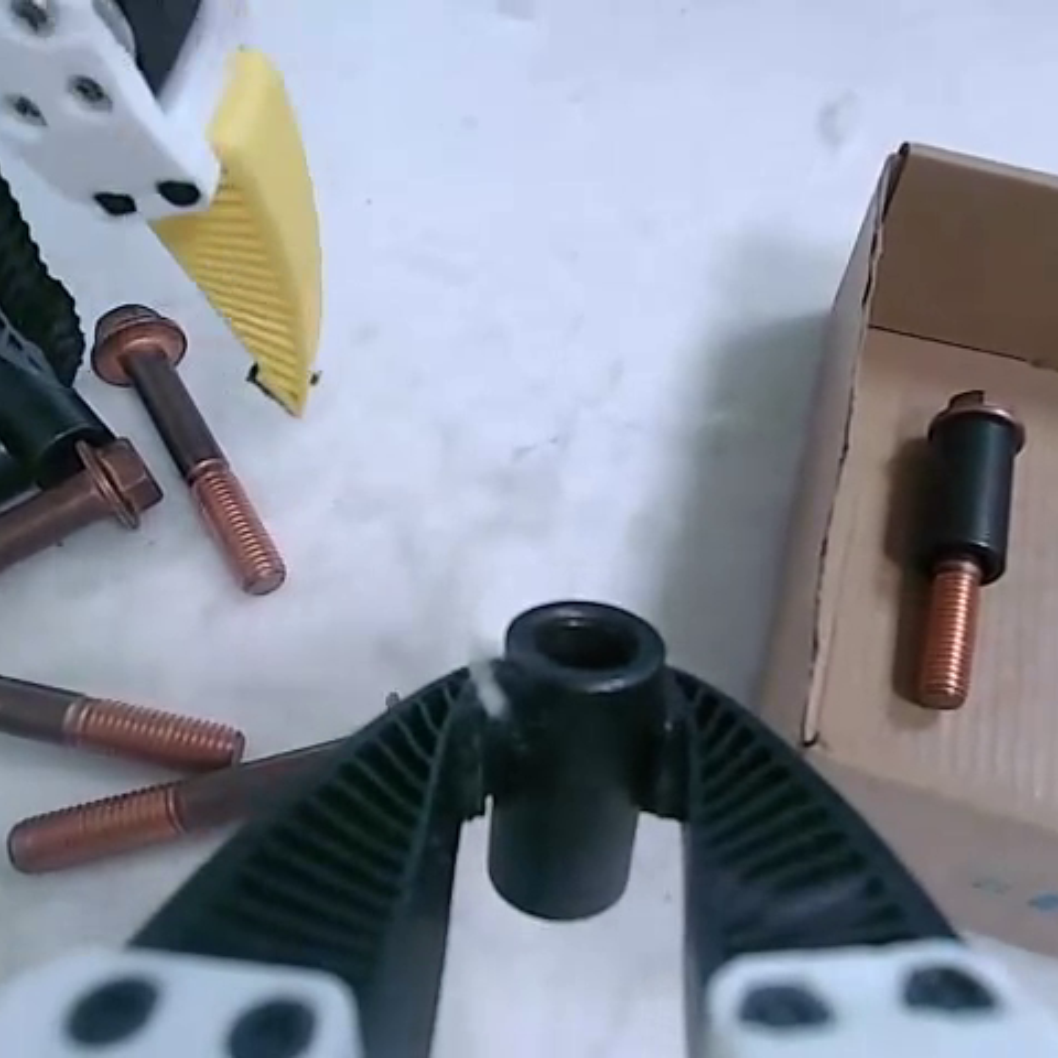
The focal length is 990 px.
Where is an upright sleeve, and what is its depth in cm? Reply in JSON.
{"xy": [565, 847], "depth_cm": 12.4}
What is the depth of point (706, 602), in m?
0.209
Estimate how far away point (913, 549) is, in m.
0.217
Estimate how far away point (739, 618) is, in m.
0.207
